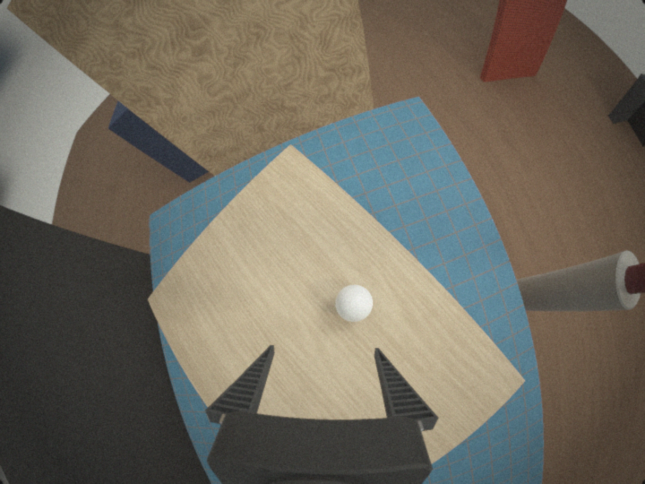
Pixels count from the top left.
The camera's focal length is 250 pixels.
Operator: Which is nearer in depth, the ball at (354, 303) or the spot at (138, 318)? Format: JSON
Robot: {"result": "ball at (354, 303)"}
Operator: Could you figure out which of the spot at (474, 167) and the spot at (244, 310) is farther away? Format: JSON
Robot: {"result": "spot at (474, 167)"}
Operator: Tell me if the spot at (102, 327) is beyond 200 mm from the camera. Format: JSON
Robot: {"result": true}
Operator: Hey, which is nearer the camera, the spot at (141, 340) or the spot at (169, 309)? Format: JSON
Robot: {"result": "spot at (169, 309)"}
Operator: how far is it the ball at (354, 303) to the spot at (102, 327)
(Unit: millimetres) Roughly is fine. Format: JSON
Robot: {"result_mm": 517}
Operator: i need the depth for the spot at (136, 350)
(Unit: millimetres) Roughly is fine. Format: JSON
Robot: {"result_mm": 419}
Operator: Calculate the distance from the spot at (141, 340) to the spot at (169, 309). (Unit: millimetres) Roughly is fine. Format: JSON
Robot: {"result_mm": 243}
